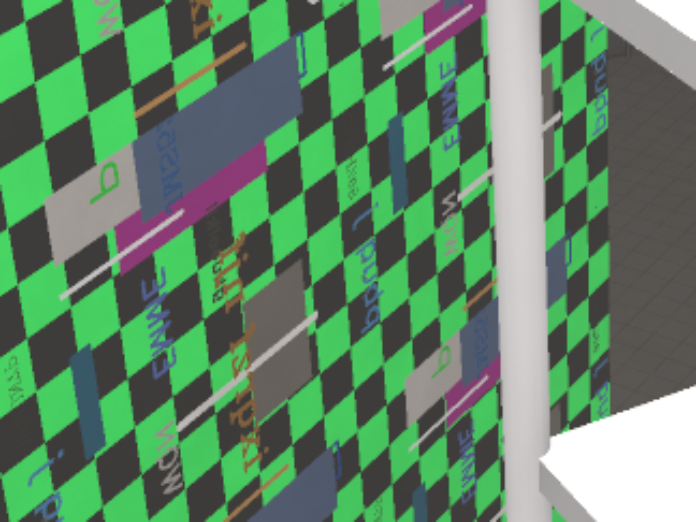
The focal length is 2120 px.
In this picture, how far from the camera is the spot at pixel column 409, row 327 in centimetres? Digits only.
120.7
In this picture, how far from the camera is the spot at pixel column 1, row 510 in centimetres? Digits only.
95.2
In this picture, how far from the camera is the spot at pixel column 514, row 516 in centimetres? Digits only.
58.2
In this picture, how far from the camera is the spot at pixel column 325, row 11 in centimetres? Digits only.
105.4
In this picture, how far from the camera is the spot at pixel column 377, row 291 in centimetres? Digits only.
116.7
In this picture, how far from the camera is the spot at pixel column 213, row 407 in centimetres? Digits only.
106.7
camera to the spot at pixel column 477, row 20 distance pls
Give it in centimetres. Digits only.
117.9
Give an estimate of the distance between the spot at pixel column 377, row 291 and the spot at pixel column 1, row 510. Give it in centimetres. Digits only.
29.0
